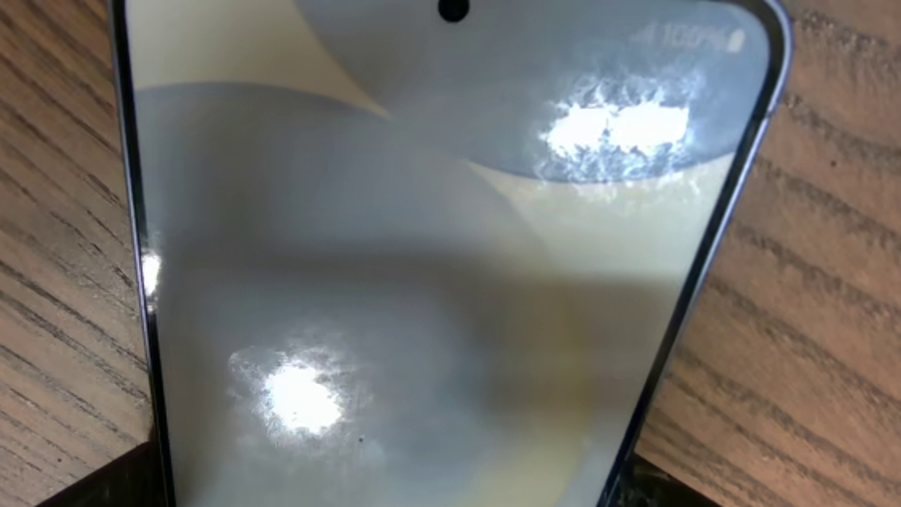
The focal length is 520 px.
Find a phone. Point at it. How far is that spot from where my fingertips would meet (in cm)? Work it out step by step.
Where the fingertips would meet: at (386, 472), depth ≈ 9.5 cm
Phone: at (434, 175), depth ≈ 6.9 cm
Ahead = object depth − fingertip depth = 6.9 − 9.5 = -2.6 cm
Right of the fingertips ≈ 0.7 cm
Down from the fingertips ≈ -4.9 cm
Total distance = √(ahead² + right² + down²) = √((-2.6)² + 0.7² + (-4.9)²) = 5.6 cm
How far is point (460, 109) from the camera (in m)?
0.07
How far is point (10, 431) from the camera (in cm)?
9.4
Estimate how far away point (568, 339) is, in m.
0.08
